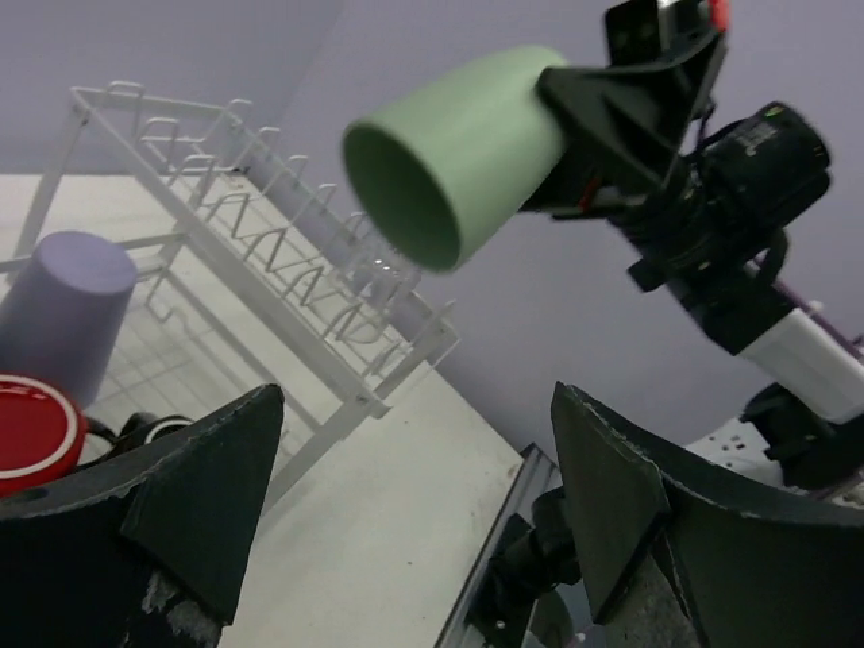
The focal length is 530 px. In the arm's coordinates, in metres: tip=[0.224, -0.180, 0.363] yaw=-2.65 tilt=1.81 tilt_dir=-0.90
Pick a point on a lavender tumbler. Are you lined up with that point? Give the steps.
Lavender tumbler: pixel (64, 304)
Where the gripper would land, going straight down: below the picture
Offset right in the picture ≈ -0.151 m
Offset up in the picture ≈ 0.185 m
Picture right, in the arm's axes = (cos(yaw), sin(yaw)) = (cos(-2.65), sin(-2.65)) = (-0.882, -0.472)
Picture up, in the arm's axes = (-sin(yaw), cos(yaw)) = (0.472, -0.882)
Move = offset right · picture right + offset up · picture up = -0.151 · (-0.882, -0.472) + 0.185 · (0.472, -0.882) = (0.221, -0.092) m
Goal = tip + move = (0.224, -0.180) + (0.221, -0.092) = (0.445, -0.272) m
Length of the move = √(0.221² + (-0.092)²) = 0.239 m
Lined up (within 0.02 m)? 0.239 ≥ 0.02, so no
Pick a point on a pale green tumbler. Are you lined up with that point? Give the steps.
Pale green tumbler: pixel (448, 161)
Where the gripper would land, going straight down: below the picture
Offset right in the picture ≈ -0.016 m
Offset up in the picture ≈ 0.103 m
Picture right, in the arm's axes = (cos(yaw), sin(yaw)) = (cos(-2.65), sin(-2.65)) = (-0.882, -0.472)
Picture up, in the arm's axes = (-sin(yaw), cos(yaw)) = (0.472, -0.882)
Move = offset right · picture right + offset up · picture up = -0.016 · (-0.882, -0.472) + 0.103 · (0.472, -0.882) = (0.063, -0.083) m
Goal = tip + move = (0.224, -0.180) + (0.063, -0.083) = (0.287, -0.263) m
Length of the move = √(0.063² + (-0.083)²) = 0.104 m
Lined up (within 0.02 m)? 0.104 ≥ 0.02, so no
